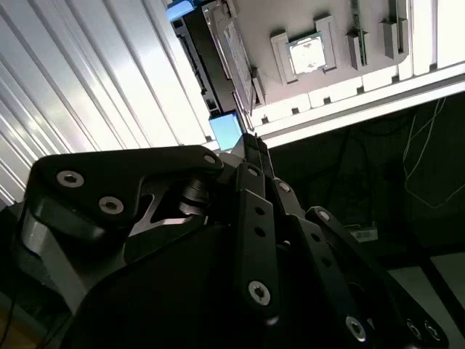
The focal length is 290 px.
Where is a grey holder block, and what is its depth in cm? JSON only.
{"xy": [393, 51], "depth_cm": 29.0}
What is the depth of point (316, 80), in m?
0.332
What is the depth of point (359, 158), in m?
1.311
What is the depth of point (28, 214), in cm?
7.3
